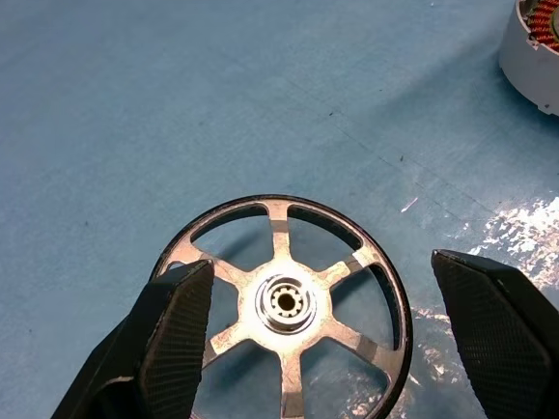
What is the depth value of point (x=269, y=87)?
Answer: 7.9 inches
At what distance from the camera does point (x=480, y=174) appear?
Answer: 6.2 inches
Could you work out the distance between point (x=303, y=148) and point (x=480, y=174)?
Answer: 3.0 inches
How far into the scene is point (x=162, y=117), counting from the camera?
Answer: 8.0 inches
